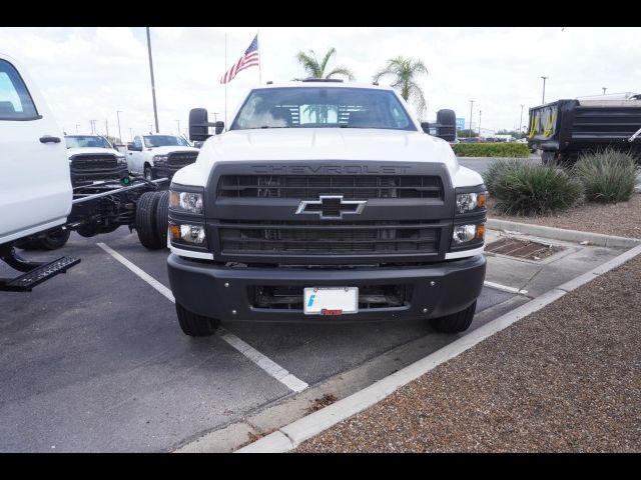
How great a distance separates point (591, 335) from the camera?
3.40 metres

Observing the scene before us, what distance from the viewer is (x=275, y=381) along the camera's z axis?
3078mm

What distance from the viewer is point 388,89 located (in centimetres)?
477

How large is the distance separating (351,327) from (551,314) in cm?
166

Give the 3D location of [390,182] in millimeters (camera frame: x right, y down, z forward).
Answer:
(430, -356, 2832)

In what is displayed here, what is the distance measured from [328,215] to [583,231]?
18.6ft

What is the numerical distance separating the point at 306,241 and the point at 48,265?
270 cm

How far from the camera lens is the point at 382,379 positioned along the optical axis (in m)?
2.97

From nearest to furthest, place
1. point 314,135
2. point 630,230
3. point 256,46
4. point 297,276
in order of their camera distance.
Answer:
1. point 297,276
2. point 314,135
3. point 630,230
4. point 256,46

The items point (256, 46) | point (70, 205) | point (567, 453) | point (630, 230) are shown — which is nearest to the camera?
point (567, 453)

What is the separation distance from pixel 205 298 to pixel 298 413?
35.2 inches

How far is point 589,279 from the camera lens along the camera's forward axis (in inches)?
182

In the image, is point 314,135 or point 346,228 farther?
point 314,135

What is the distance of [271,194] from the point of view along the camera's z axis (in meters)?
2.82

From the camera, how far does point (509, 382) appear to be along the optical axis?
281cm

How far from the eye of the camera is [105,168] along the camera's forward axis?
13125 mm

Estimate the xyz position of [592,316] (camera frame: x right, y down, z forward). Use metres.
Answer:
(2.21, 0.62, 3.73)

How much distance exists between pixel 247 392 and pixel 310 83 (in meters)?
3.22

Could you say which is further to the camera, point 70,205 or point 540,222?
point 540,222

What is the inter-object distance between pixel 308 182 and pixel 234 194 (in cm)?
46

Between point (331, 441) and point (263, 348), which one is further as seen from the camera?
point (263, 348)

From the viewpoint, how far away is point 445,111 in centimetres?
460

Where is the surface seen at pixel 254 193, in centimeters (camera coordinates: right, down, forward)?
(-40, -29, 282)
